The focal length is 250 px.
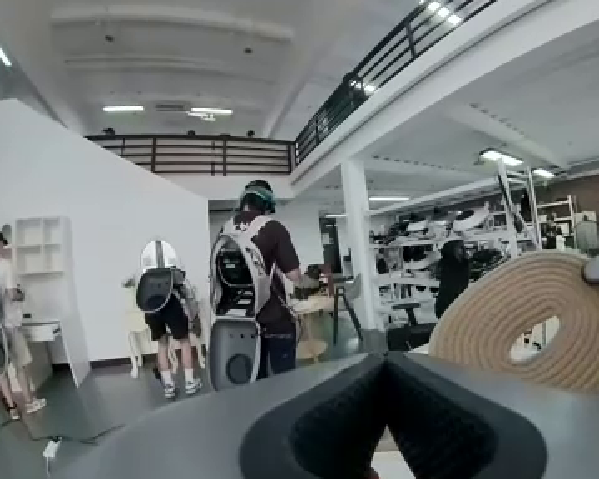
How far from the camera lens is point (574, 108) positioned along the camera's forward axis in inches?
65.14

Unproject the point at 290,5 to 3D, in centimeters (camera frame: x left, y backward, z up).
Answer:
(56.3, -414.9, 471.9)

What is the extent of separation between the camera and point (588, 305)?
12.0cm

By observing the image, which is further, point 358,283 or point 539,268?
point 358,283

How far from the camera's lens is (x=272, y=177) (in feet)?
17.479

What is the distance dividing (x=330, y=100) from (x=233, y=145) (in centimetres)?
220.8

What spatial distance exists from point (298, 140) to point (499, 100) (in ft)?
13.574

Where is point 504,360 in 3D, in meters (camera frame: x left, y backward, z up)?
(-0.173, -0.160, -0.114)

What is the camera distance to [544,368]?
0.129 meters

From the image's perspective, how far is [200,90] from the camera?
6618 mm

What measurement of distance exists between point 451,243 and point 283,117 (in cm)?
622.0

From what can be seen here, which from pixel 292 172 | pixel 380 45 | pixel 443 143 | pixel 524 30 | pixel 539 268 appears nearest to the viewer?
pixel 539 268

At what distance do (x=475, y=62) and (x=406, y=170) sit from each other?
297.4cm

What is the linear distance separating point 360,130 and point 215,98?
19.657ft

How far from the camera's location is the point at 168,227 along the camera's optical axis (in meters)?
3.335

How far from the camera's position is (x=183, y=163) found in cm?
478.3

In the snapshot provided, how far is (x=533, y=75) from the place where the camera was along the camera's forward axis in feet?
4.553

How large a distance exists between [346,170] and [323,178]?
997 mm

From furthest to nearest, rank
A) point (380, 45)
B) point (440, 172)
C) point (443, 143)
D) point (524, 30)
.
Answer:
point (440, 172) > point (443, 143) > point (380, 45) > point (524, 30)

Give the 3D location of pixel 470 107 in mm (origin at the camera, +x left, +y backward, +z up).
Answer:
(-1765, -2085, 1491)

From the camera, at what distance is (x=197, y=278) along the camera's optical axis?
3.442 metres

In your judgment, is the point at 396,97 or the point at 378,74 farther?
the point at 378,74
